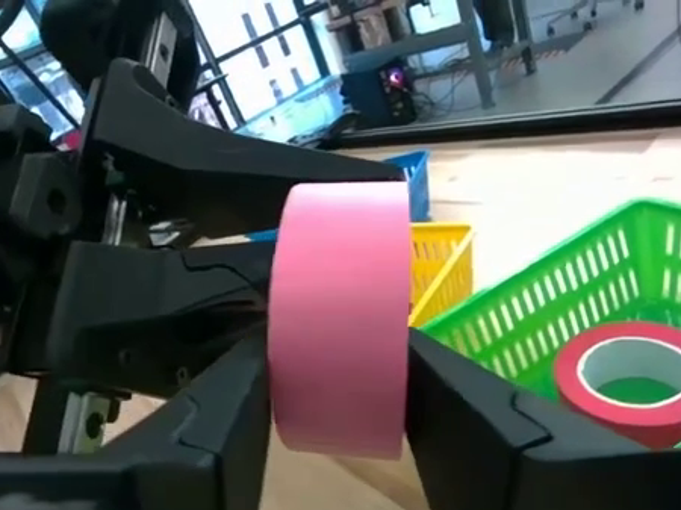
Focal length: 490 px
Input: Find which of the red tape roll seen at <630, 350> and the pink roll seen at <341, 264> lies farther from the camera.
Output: The red tape roll, I'd say.
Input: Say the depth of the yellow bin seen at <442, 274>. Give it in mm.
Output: Maybe 268mm.
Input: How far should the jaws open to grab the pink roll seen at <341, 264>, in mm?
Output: 24mm or so.
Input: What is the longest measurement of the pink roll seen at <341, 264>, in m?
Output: 0.06m.
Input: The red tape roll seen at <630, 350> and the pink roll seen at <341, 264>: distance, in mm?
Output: Just about 196mm.
